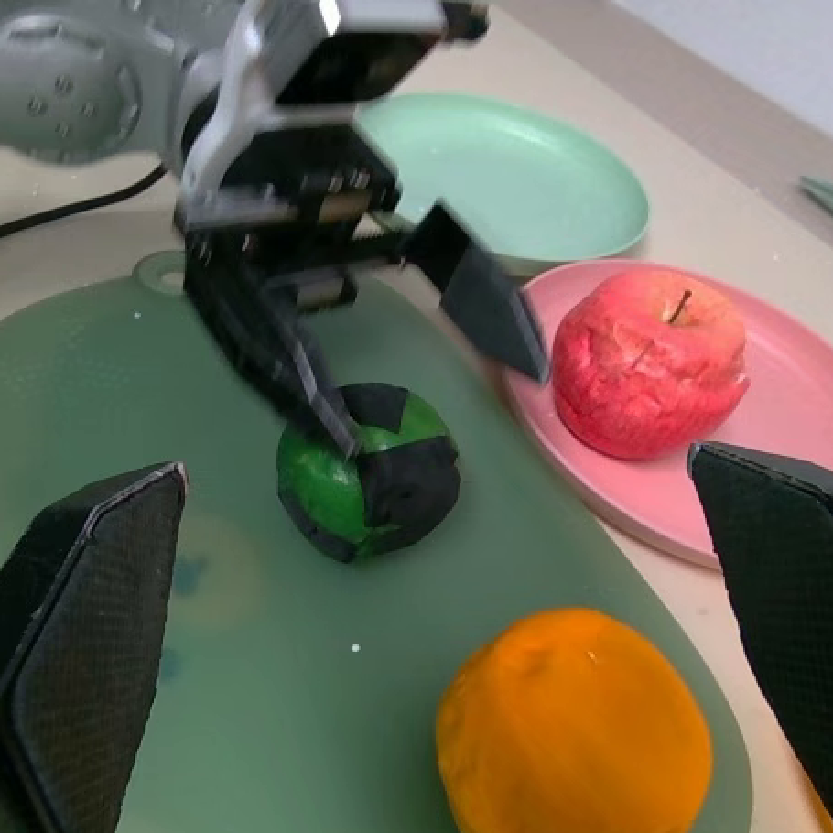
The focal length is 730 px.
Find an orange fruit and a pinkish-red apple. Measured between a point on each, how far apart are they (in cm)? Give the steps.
Orange fruit: at (570, 731), depth ≈ 17.7 cm
Pinkish-red apple: at (647, 352), depth ≈ 28.3 cm
Gap in the image plane ≈ 12.1 cm
Depth gap = 28.3 - 17.7 = 10.6 cm
Total distance = sqrt(gap in the image plane^2 + depth gap^2) = sqrt(12.1^2 + 10.6^2) = 16.1 cm
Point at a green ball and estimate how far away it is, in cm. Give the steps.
Location: (370, 504)
Edge pixels: (297, 527), (440, 419)
Apparent size = sqrt((440 - 297)^2 + (527 - 419)^2) = 179 px
Real size ≈ 6.0 cm
Distance = focal length * real size / apparent size = 730 * 6.0 / 179 = 24.5 cm
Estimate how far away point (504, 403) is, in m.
0.325
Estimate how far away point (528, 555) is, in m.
0.273
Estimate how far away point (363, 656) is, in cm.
23.5
